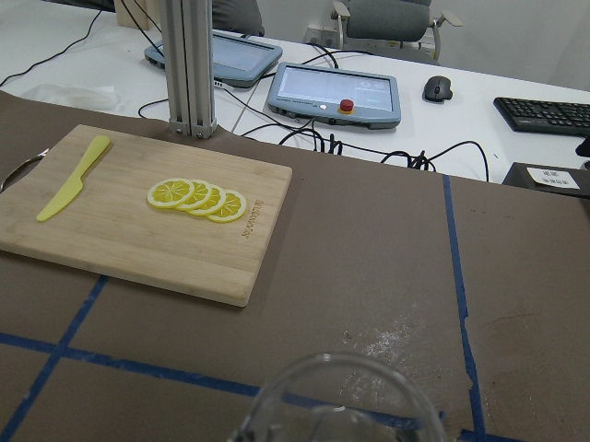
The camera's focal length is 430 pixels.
Seen from the camera, the spot at x=126, y=394 lies at a depth of 0.377 meters.
The distance from the camera to the spot at x=429, y=142 comes out to 0.930 meters.
The image puts the spot at x=147, y=180 at a depth of 0.561 meters.
Straight-line distance, the spot at x=325, y=154 to the spot at x=429, y=142: 0.359 meters.
The spot at x=325, y=154 lies at roughly 0.675 meters from the camera.
In this photo, of the spot at x=227, y=390 and the spot at x=504, y=193, the one closer to the camera is the spot at x=227, y=390.
The spot at x=161, y=408 is at a depth of 0.371 meters.
